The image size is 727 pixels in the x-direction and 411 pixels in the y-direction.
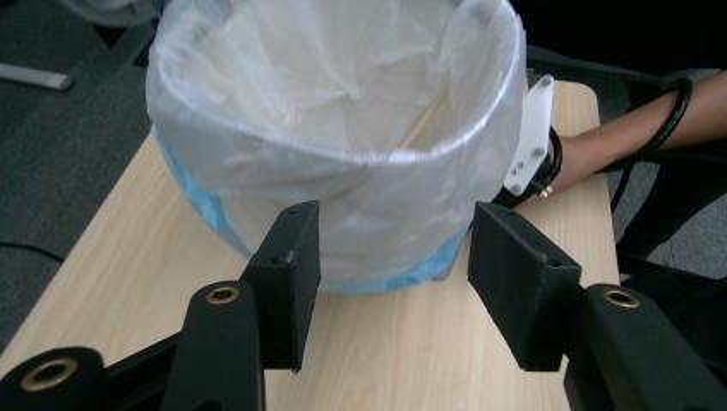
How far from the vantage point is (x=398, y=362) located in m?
0.357

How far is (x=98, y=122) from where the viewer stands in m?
1.403

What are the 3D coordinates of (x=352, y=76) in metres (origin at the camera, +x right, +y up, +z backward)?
(-0.011, 0.122, -0.349)

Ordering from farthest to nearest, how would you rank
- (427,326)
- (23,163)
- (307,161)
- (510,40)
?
1. (23,163)
2. (427,326)
3. (510,40)
4. (307,161)

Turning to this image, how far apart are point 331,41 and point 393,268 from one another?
20.1 centimetres

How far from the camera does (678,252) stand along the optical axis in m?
1.111

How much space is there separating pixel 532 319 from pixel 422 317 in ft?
1.040

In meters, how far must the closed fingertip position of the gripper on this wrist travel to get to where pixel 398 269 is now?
0.149

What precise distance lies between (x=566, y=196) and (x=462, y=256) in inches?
6.10

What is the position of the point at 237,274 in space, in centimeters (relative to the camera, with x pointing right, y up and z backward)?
(-13.6, -7.5, -40.2)

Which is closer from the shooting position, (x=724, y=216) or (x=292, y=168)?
(x=292, y=168)

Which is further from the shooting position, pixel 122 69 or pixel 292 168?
pixel 122 69

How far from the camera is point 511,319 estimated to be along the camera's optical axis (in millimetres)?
83

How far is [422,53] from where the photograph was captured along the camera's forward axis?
11.67 inches

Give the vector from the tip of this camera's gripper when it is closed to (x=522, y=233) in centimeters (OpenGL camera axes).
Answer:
(2.6, 0.1, 3.0)

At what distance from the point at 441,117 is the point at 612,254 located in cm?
26.1

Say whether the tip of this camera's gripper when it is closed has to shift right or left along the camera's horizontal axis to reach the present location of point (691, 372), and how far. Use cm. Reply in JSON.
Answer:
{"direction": "right", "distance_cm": 3.6}

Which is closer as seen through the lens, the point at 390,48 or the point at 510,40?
the point at 510,40

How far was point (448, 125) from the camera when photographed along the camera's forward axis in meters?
0.308

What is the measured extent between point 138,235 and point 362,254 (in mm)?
334

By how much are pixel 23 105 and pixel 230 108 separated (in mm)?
1735

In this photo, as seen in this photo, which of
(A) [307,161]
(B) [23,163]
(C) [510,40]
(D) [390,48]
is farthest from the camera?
(B) [23,163]

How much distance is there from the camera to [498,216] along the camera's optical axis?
0.092m

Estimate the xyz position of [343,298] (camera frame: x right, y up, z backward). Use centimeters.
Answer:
(-2.1, -9.7, -38.8)

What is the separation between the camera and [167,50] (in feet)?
0.717

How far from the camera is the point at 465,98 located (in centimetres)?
27.0

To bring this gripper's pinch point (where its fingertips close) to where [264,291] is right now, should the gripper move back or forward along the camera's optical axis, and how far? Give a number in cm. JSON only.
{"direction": "back", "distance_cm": 4.0}
